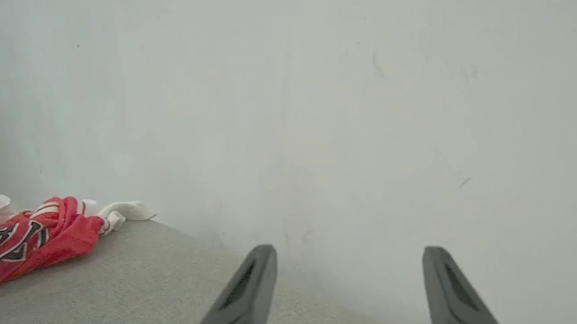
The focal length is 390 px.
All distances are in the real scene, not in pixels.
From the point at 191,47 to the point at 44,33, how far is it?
47.0 centimetres

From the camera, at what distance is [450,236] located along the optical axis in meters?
0.392

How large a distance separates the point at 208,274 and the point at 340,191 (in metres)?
0.183

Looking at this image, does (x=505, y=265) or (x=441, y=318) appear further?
(x=505, y=265)

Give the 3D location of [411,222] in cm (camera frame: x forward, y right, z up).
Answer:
(42.1, 13.9, -6.8)

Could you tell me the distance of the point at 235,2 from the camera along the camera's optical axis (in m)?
0.534

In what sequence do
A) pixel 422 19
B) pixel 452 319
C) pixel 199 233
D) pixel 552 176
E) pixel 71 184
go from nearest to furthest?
1. pixel 452 319
2. pixel 552 176
3. pixel 422 19
4. pixel 199 233
5. pixel 71 184

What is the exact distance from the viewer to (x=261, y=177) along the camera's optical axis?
570mm

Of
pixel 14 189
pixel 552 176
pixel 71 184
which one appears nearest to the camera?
pixel 552 176

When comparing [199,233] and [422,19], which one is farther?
[199,233]

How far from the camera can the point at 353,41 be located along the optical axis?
0.431m

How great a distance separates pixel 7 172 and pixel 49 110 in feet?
1.453

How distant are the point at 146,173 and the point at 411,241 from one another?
0.534 metres

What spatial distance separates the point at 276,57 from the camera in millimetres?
507

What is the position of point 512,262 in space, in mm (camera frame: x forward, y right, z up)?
(352, 224, -100)

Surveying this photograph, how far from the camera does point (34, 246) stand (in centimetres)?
39.4

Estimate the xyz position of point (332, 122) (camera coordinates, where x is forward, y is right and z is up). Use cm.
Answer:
(46.9, 5.2, 4.6)

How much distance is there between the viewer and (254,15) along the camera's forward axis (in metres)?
0.516

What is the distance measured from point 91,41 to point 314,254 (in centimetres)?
57.2

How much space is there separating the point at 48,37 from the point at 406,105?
2.622 feet

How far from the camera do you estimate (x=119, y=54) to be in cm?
73.2

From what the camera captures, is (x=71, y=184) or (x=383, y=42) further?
(x=71, y=184)

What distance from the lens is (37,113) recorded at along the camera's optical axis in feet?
3.364
